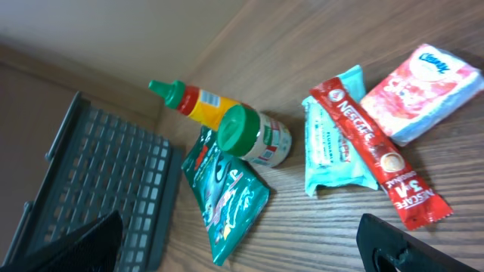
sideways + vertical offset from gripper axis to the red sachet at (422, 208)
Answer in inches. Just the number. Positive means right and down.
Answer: (5.4, 2.2)
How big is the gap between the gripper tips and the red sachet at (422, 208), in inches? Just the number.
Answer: 6.5
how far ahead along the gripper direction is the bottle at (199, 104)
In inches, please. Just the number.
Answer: 10.2
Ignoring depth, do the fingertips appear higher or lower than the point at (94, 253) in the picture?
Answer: higher
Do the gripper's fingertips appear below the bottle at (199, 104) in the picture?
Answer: yes
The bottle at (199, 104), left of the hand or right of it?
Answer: left
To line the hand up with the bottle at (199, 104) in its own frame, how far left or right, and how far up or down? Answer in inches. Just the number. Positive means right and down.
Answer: (-2.3, 1.3)
